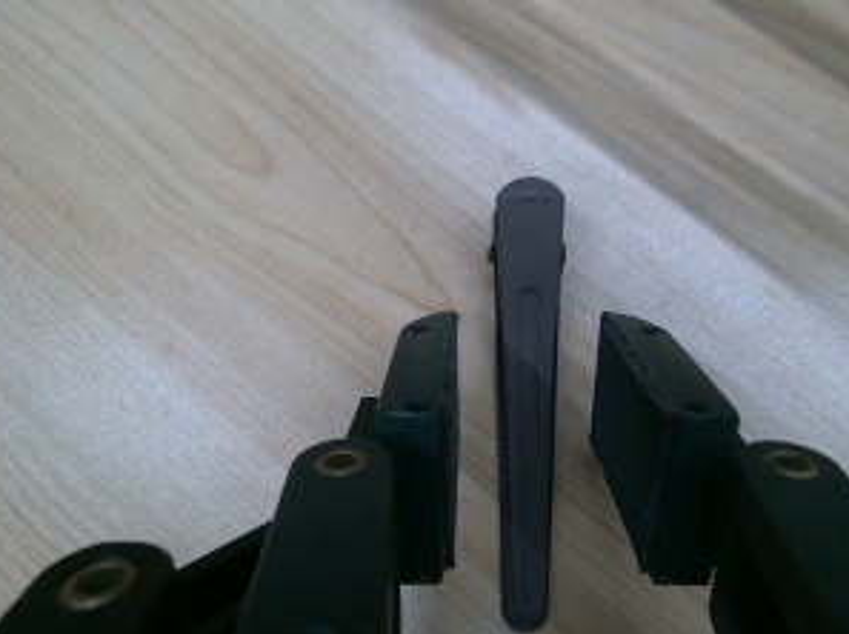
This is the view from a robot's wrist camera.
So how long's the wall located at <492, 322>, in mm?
not in this picture
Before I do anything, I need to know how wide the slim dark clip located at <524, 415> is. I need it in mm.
10 mm
